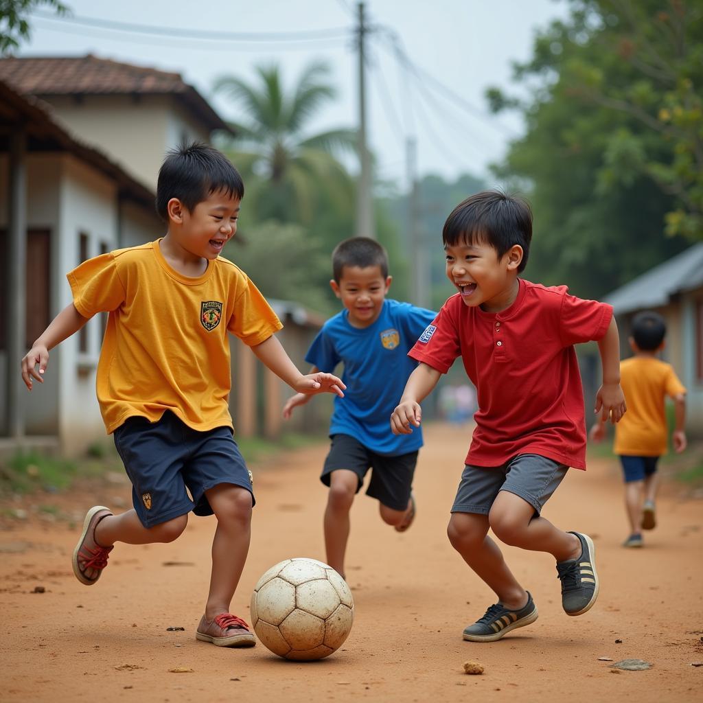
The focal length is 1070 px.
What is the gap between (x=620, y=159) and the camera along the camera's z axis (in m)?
21.4

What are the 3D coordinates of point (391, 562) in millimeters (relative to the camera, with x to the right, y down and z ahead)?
(276, 1451, 7328)

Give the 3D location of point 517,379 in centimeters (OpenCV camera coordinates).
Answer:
(71, 12, 460)

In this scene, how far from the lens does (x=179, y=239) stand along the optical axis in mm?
4641

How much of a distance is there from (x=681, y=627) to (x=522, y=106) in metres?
23.8

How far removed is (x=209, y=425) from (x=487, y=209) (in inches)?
59.2

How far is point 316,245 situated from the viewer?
112ft

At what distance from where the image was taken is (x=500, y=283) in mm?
4551

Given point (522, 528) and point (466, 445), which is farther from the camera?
point (466, 445)

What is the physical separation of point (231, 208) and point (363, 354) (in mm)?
1726

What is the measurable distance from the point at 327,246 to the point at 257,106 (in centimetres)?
739

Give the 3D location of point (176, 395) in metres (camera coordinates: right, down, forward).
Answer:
(-0.75, 0.19, 4.55)

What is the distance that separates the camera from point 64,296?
47.6 feet

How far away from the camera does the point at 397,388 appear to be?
20.1 feet

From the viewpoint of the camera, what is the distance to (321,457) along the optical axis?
66.5 ft

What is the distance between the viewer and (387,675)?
389cm

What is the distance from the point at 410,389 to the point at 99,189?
40.5 ft

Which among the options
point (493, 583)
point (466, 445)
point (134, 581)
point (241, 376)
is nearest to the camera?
point (493, 583)

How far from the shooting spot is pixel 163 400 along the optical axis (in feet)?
14.9

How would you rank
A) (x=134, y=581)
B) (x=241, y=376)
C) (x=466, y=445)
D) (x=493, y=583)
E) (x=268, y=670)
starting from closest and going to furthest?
(x=268, y=670) < (x=493, y=583) < (x=134, y=581) < (x=241, y=376) < (x=466, y=445)

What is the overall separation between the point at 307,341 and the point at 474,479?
82.2 feet

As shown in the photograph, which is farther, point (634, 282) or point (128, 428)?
point (634, 282)

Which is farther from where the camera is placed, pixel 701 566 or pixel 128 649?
pixel 701 566
